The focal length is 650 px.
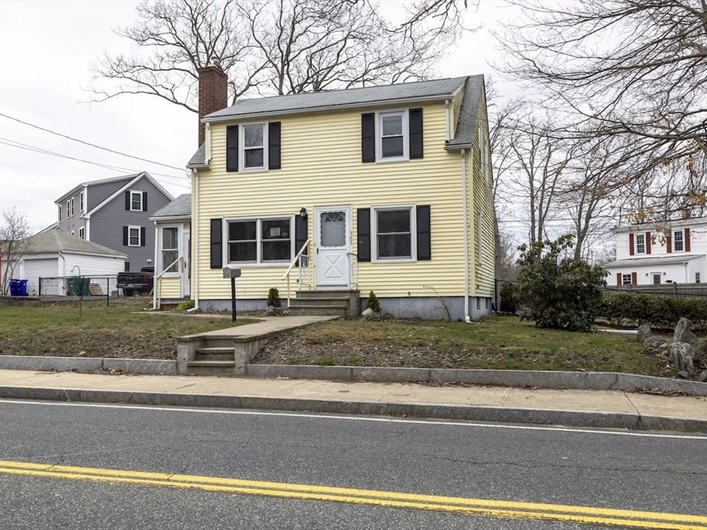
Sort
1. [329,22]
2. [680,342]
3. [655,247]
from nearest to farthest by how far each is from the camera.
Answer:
[329,22]
[680,342]
[655,247]

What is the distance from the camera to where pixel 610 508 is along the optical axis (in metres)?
4.56

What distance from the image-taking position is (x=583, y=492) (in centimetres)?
494

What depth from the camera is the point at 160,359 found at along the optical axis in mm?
11512

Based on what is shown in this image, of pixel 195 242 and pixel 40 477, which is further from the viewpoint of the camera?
pixel 195 242

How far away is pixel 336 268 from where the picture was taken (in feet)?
59.8

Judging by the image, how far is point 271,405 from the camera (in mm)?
8777

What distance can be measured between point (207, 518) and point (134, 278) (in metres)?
31.6

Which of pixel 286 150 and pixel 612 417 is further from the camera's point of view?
pixel 286 150

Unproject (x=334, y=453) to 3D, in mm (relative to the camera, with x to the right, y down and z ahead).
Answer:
(-183, 1771, 6103)

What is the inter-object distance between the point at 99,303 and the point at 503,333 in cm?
1881

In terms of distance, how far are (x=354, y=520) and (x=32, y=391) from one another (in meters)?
7.17

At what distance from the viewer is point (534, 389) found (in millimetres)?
9586

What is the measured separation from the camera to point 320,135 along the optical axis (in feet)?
61.0

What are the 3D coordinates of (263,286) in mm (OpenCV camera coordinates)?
(-2600, 626, 18702)

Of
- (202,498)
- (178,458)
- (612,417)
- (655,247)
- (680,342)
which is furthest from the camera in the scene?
(655,247)

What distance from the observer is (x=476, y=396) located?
9.02m

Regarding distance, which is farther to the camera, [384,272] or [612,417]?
[384,272]

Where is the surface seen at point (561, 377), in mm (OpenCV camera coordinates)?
(3086, 1670, 9712)

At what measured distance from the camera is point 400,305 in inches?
697

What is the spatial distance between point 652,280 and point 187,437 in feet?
141

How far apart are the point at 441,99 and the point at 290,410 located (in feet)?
37.3

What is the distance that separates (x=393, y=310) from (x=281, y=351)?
664 cm
